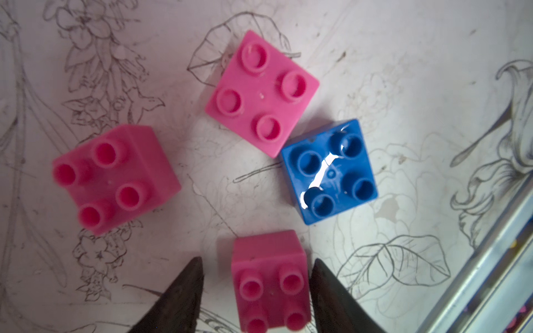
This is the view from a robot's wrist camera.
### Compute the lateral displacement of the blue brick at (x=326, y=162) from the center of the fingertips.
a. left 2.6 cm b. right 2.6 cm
b

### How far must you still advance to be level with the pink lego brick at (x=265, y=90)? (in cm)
1.0 cm.

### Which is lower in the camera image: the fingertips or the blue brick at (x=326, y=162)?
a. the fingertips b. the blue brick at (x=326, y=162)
a

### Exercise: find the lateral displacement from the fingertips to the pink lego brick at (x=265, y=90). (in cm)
Right 0.3 cm.

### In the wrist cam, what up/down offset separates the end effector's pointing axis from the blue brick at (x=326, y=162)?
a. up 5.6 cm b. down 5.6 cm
a

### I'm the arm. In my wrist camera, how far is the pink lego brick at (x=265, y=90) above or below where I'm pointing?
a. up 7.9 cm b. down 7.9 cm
a

